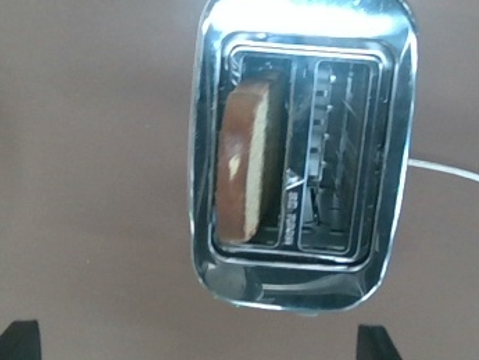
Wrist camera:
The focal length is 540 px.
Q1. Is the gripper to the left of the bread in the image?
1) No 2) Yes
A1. 2

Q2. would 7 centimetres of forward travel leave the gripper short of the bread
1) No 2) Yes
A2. 2

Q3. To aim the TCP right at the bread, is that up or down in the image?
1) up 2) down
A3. 1

